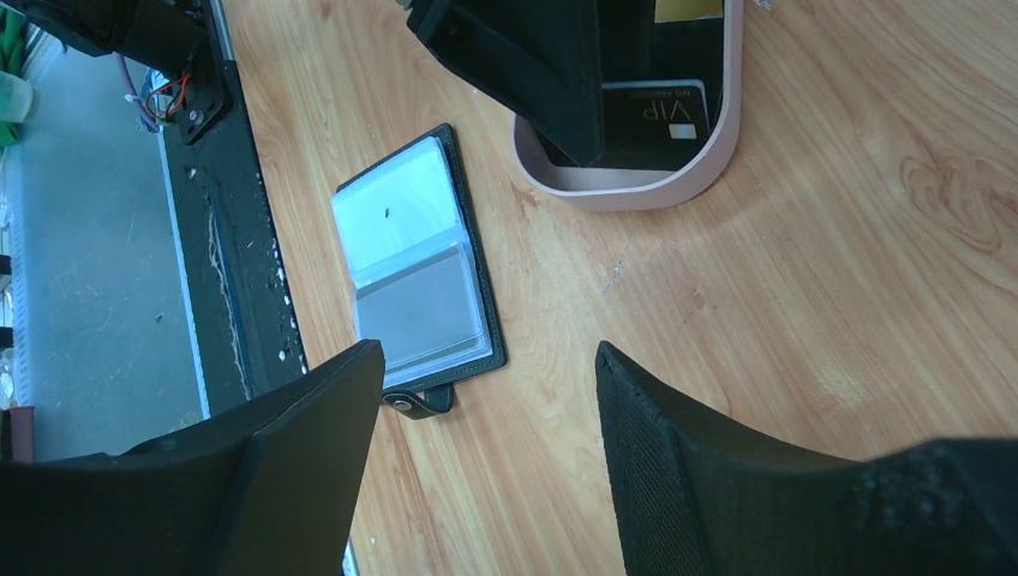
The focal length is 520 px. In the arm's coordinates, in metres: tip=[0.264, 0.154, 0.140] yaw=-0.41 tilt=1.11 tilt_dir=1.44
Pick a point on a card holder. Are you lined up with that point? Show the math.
Card holder: pixel (425, 311)
Spot straight below the gripper: (615, 362)
Gap right in the image ≈ -0.113 m
Gap up in the image ≈ 0.030 m
Image right, in the arm's axes = (cos(yaw), sin(yaw)) = (cos(-0.41), sin(-0.41)) = (0.917, -0.399)
Image up, in the arm's axes = (-sin(yaw), cos(yaw)) = (0.399, 0.917)
Move = gap right · image right + gap up · image up = -0.113 · (0.917, -0.399) + 0.030 · (0.399, 0.917) = (-0.092, 0.073) m
Goal = tip + move = (0.264, 0.154) + (-0.092, 0.073) = (0.172, 0.227) m
Length of the move = √((-0.092)² + 0.073²) = 0.117 m
Lined up (within 0.02 m)? 0.117 ≥ 0.02, so no
